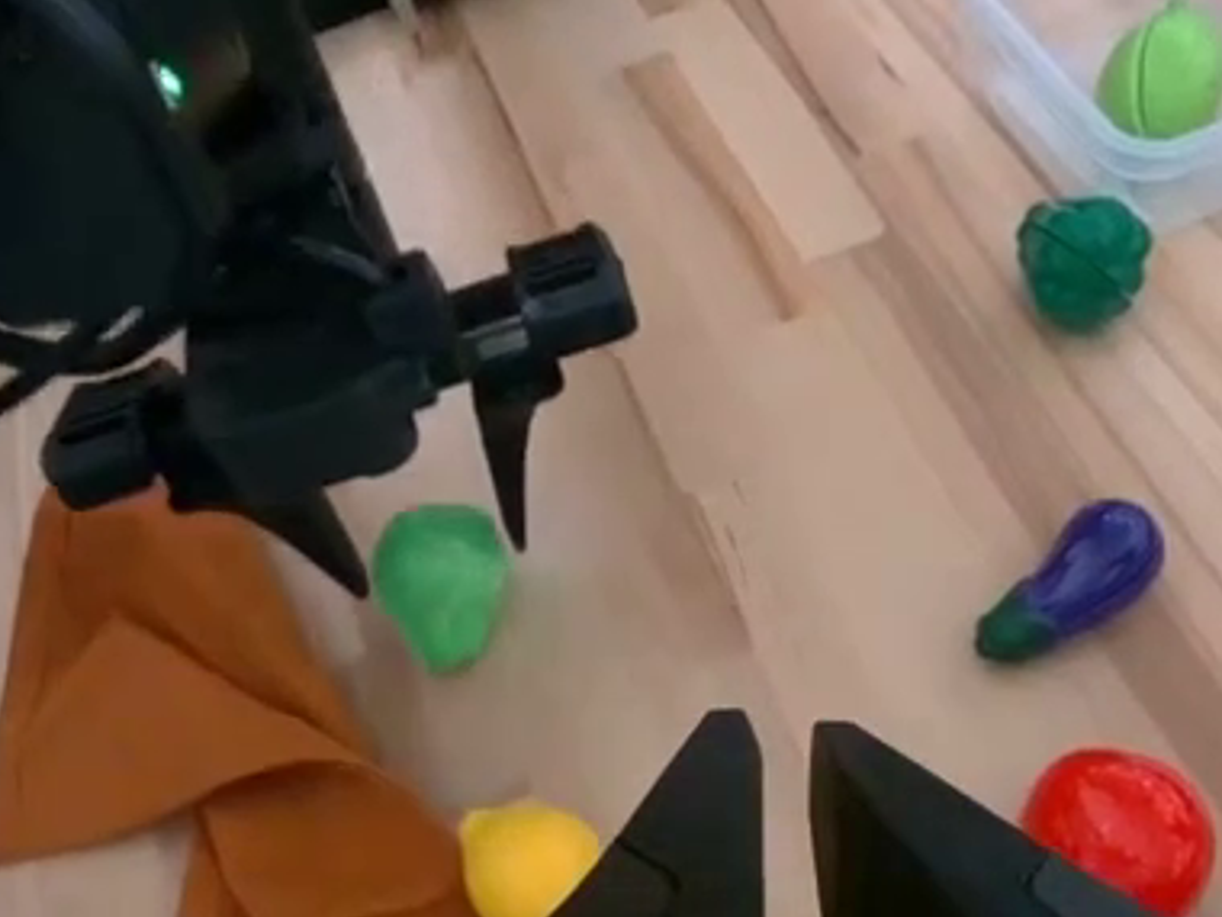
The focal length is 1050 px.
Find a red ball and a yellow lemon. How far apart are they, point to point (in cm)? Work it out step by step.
Red ball: at (1114, 812), depth ~ 30.3 cm
Yellow lemon: at (528, 844), depth ~ 32.5 cm
Difference in the image plane ~ 17.3 cm
Depth difference = 32.5 - 30.3 = 2.2 cm
Total distance = sqrt(difference in the image plane**2 + depth difference**2) = sqrt(17.3**2 + 2.2**2) = 17.4 cm
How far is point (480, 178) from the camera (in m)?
0.533
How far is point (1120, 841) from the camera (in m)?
0.296
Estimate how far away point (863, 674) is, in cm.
37.6
